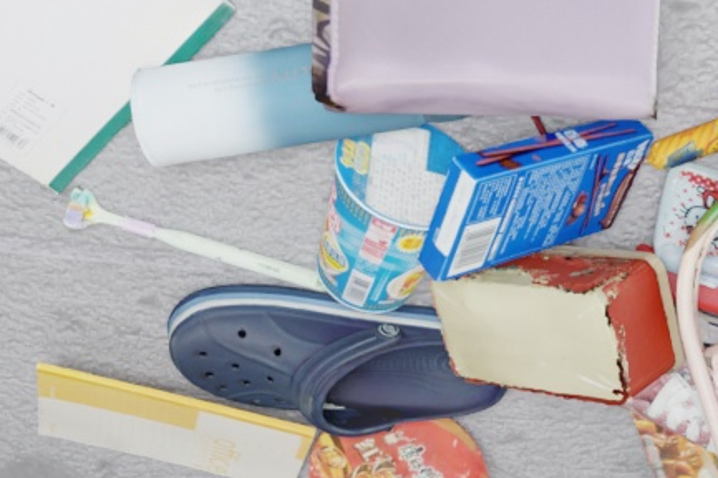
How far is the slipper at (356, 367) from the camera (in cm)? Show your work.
Edges: (167, 342), (504, 391)
True span parallel to the image plane ≈ 24.8 cm
Span in pixels = √((504 - 167)² + (391 - 342)²) = 341 px
Focal length ≈ 1520 px
Depth = focal length · true span / span in pixels = 1520 · 24.8 / 341 = 110.5 cm
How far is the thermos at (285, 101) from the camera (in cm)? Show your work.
Edges: (150, 163), (454, 116)
True span parallel to the image plane ≈ 19.3 cm
Span in pixels = √((454 - 150)² + (163 - 116)²) = 308 px
Depth = focal length · true span / span in pixels = 1520 · 19.3 / 308 = 95.2 cm
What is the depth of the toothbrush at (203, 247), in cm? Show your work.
Edges: (65, 207), (316, 272)
True span parallel to the image plane ≈ 18.3 cm
Span in pixels = √((316 - 65)² + (272 - 207)²) = 259 px
Depth = focal length · true span / span in pixels = 1520 · 18.3 / 259 = 107.4 cm
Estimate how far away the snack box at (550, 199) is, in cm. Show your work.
Edges: (427, 227), (645, 156)
True span parallel to the image plane ≈ 14.6 cm
Span in pixels = √((645 - 427)² + (227 - 156)²) = 229 px
Depth = focal length · true span / span in pixels = 1520 · 14.6 / 229 = 96.9 cm
